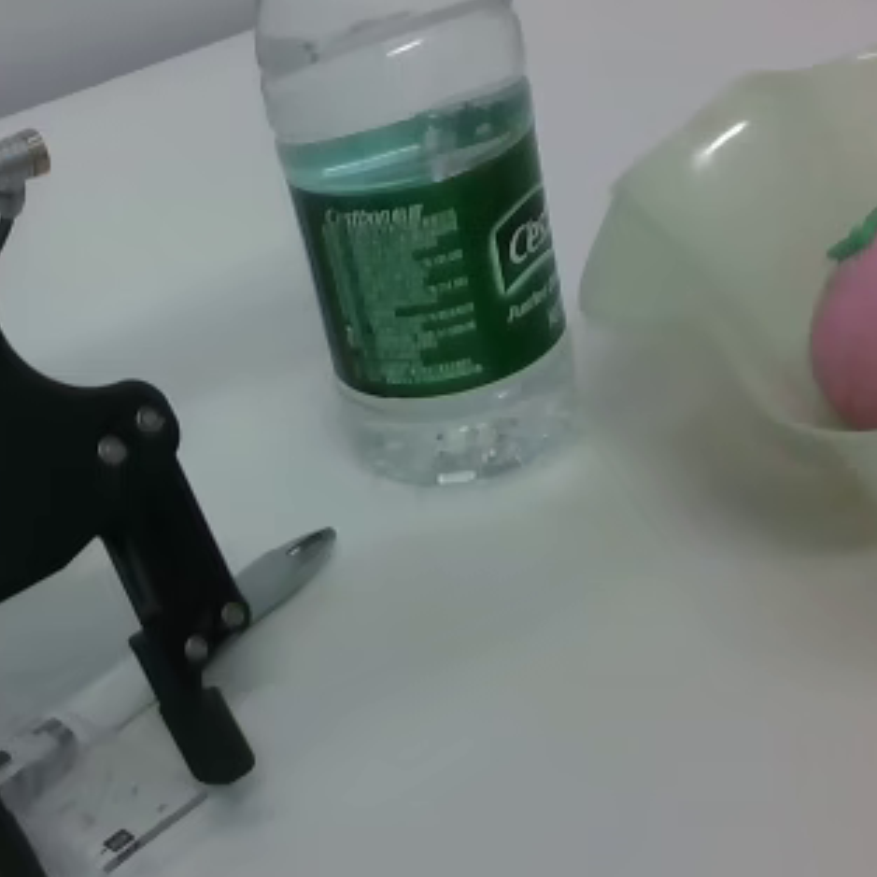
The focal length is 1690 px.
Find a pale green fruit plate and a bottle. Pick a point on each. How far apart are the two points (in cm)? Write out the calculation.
Pale green fruit plate: at (724, 219), depth ≈ 43.9 cm
Bottle: at (388, 35), depth ≈ 36.9 cm
Gap in the image plane ≈ 9.6 cm
Depth gap = 43.9 - 36.9 = 7.0 cm
Total distance = √(gap in the image plane² + depth gap²) = √(9.6² + 7.0²) = 11.9 cm
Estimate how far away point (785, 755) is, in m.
0.319
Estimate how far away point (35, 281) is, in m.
0.612
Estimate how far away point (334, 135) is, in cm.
38.1
